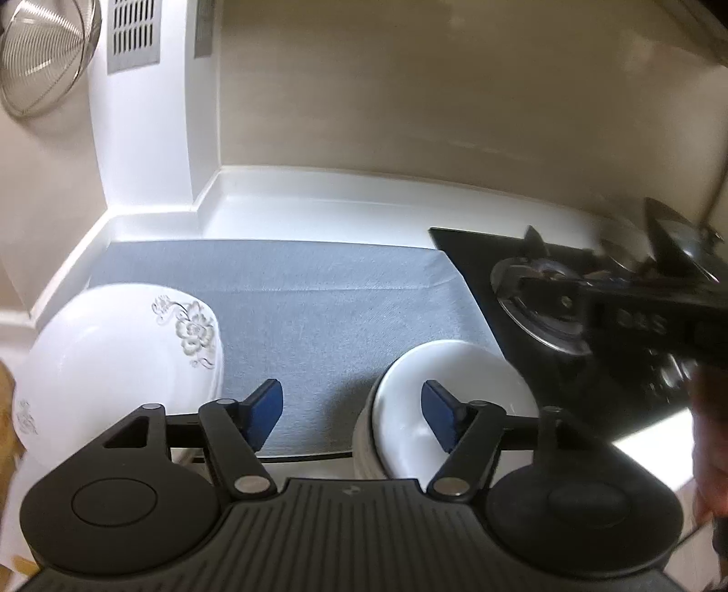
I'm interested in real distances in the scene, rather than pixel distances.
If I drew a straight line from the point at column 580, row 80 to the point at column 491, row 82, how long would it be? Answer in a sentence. The Euclidean distance from the point at column 580, row 80 to the point at column 491, row 82 measures 21 centimeters.
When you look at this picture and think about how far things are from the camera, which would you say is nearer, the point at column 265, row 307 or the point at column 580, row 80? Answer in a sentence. In the depth comparison of the point at column 265, row 307 and the point at column 580, row 80, the closer one is the point at column 265, row 307.
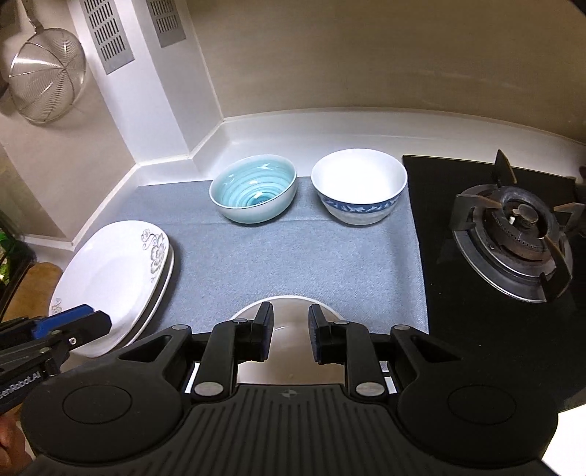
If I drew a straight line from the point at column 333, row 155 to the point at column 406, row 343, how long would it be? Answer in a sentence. The Euclidean distance from the point at column 333, row 155 to the point at column 406, row 343 measures 31 centimeters.
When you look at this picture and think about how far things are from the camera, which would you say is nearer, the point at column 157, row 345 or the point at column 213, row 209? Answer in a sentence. In the depth comparison of the point at column 157, row 345 and the point at column 213, row 209, the closer one is the point at column 157, row 345.
